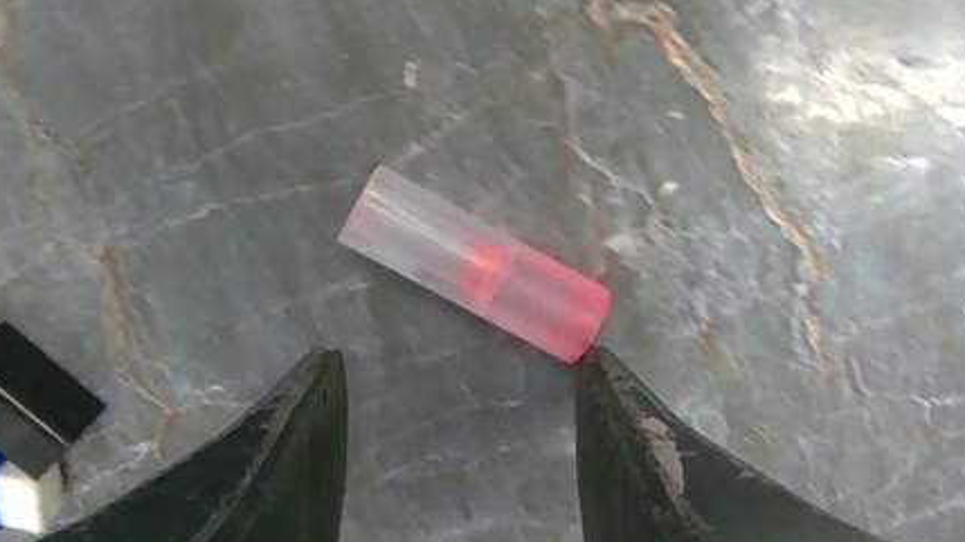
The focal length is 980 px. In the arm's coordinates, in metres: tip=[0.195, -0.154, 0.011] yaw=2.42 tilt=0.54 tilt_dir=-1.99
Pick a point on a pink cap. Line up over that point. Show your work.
Pink cap: at (412, 232)
Where the gripper would land: (464, 355)
Gap right in the image ≈ -0.007 m
Gap up in the image ≈ 0.020 m
Image right, in the arm's axes = (cos(yaw), sin(yaw)) = (cos(2.42), sin(2.42)) = (-0.751, 0.661)
Image up, in the arm's axes = (-sin(yaw), cos(yaw)) = (-0.661, -0.751)
Move = gap right × image right + gap up × image up = -0.007 × (-0.751, 0.661) + 0.020 × (-0.661, -0.751) = (-0.008, -0.020) m
New position = tip + move = (0.195, -0.154) + (-0.008, -0.020) = (0.187, -0.174) m
Distance to move = √((-0.008)² + (-0.020)²) = 0.022 m
Lined up to begin with (within 0.02 m)? 0.022 ≥ 0.02, so no
